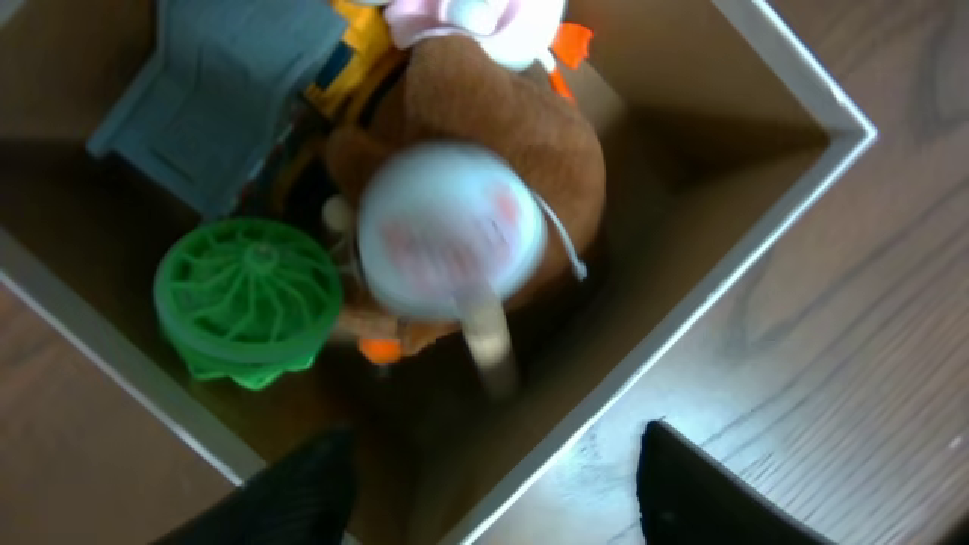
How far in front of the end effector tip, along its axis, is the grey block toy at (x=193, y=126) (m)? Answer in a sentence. The axial distance from the jaws to the grey block toy at (x=193, y=126) is 0.086 metres.
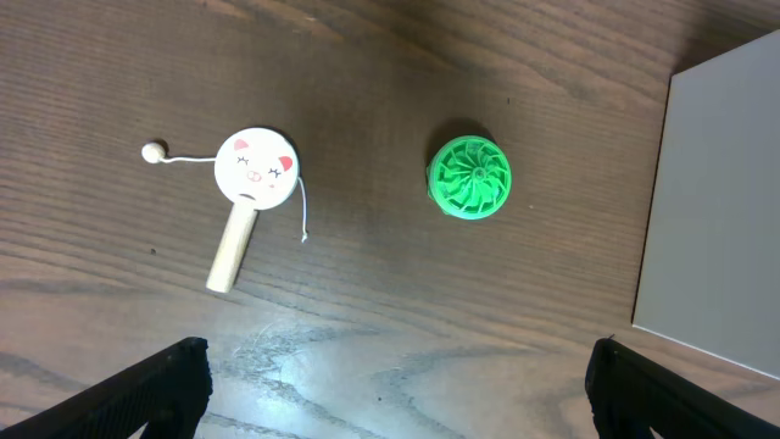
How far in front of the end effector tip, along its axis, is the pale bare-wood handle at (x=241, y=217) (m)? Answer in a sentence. The axial distance from the jaws to the pale bare-wood handle at (x=241, y=217) is 0.145 metres.
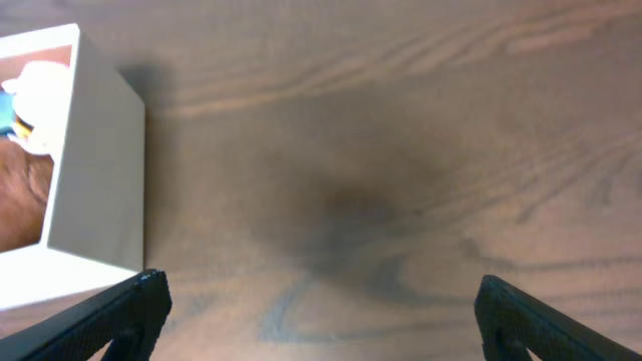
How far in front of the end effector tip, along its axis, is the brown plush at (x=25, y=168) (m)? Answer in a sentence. The axial distance from the jaws to the brown plush at (x=25, y=168) is 0.146 metres.
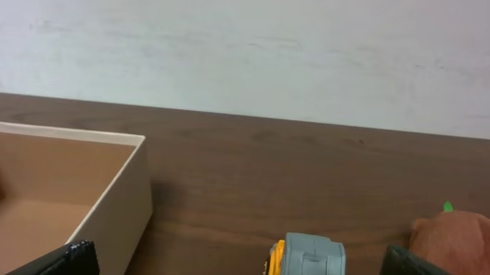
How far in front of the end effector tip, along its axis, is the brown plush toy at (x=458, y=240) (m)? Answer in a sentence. The axial distance from the jaws to the brown plush toy at (x=458, y=240) is 0.114 metres.
